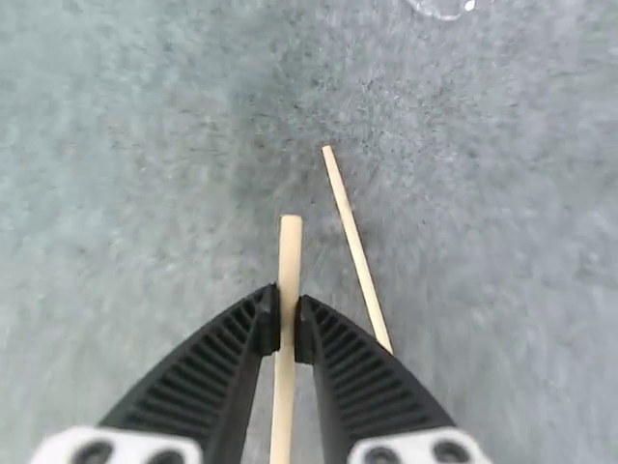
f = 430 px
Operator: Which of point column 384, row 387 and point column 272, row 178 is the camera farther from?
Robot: point column 272, row 178
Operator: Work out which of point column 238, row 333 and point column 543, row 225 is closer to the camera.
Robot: point column 238, row 333
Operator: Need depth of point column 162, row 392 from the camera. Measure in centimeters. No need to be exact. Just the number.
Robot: 9
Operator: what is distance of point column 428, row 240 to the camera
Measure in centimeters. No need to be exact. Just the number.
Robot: 21
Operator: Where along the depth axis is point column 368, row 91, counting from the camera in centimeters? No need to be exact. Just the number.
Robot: 22
